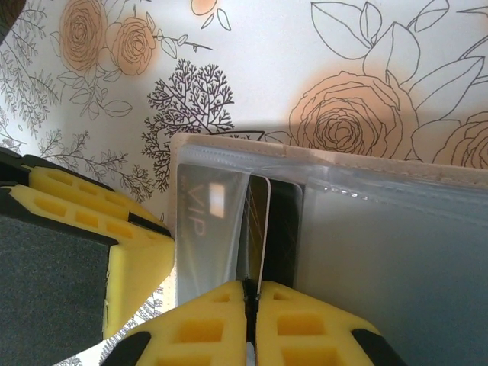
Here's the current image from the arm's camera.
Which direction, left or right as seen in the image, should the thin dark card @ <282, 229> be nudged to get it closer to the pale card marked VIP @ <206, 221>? left
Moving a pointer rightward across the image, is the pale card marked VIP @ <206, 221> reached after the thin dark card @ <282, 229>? no
